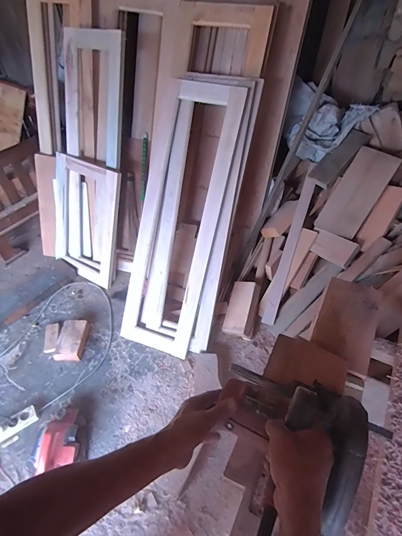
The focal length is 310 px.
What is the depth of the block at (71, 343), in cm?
150.7
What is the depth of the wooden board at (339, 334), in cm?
81.8
